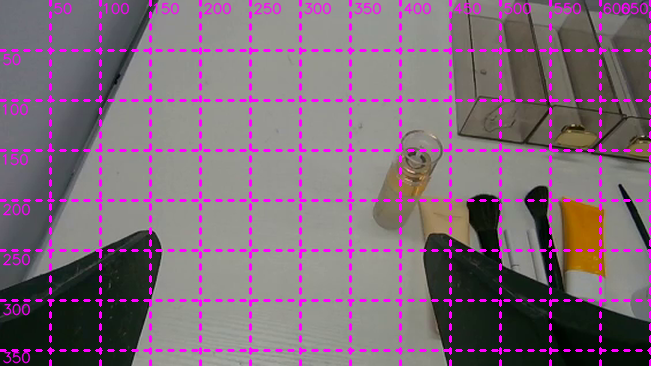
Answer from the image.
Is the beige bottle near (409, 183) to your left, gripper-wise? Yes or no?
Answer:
No.
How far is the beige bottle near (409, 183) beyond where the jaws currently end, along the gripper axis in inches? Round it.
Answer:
7 inches.
